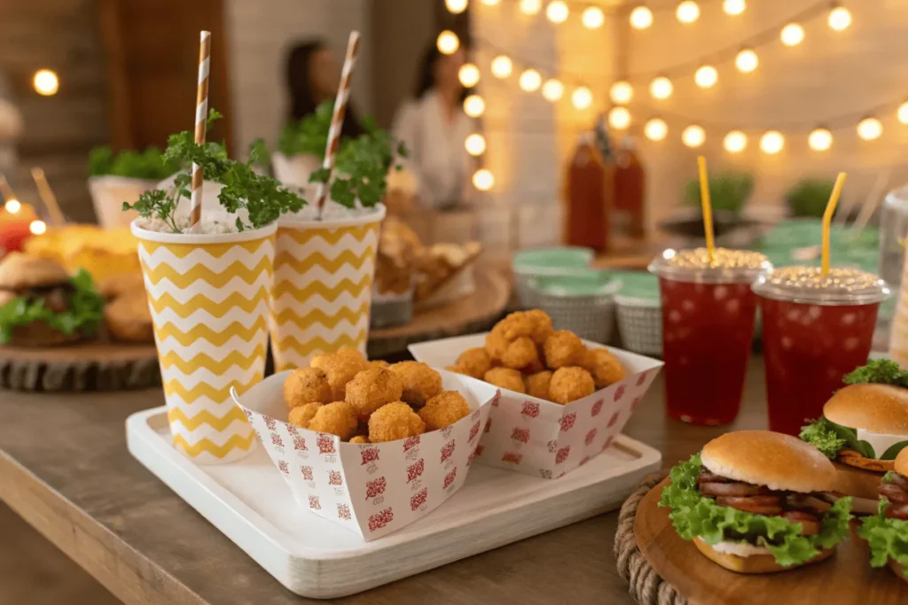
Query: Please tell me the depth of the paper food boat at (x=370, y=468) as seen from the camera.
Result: 0.76 metres
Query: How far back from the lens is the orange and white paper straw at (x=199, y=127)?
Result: 0.87 metres
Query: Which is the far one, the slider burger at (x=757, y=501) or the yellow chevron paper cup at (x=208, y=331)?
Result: The yellow chevron paper cup
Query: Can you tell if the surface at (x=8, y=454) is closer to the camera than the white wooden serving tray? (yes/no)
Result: No
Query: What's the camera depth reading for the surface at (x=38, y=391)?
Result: 1.16 metres
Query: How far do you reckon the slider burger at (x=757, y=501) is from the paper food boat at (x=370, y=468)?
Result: 0.22 metres
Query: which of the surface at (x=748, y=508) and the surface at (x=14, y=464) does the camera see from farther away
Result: The surface at (x=14, y=464)
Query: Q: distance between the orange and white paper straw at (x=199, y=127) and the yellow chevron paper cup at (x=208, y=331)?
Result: 0.13 metres
